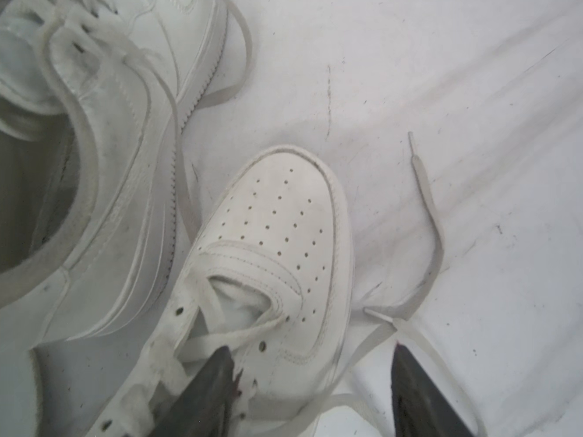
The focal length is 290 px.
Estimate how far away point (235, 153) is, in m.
0.221
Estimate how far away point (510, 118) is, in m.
0.219
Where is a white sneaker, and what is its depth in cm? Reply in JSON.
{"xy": [260, 292], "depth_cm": 13.8}
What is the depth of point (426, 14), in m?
0.245
